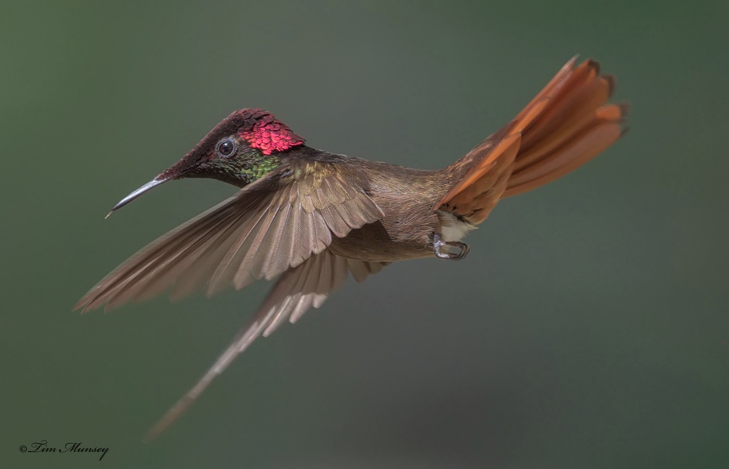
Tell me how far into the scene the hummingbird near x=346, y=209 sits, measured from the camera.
The depth is 0.155 m.
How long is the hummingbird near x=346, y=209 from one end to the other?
It comes to about 0.090 m.
